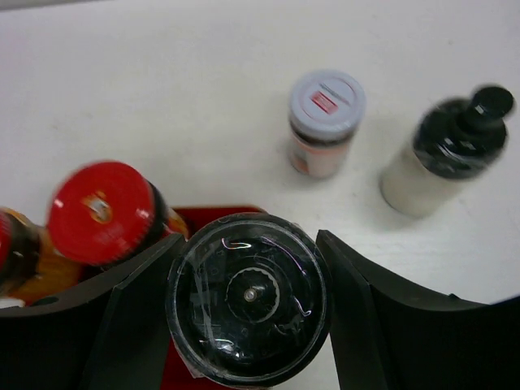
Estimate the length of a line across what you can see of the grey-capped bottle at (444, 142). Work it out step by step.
Physical size ~ 5.5 cm
Endpoints: (423, 120), (476, 177)
Size in pixels = sqrt((476 - 423)**2 + (177 - 120)**2) = 78 px
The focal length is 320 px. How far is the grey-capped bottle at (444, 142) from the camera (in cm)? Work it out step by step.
Distance = focal length * physical size / size in pixels = 320 * 5.5 / 78 = 22.6 cm
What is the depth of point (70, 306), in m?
0.067
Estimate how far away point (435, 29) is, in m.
0.391
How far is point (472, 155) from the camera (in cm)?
21.2
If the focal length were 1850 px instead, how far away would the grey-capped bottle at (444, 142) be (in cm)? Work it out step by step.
Distance = focal length * physical size / size in pixels = 1850 * 5.5 / 78 = 130.4 cm
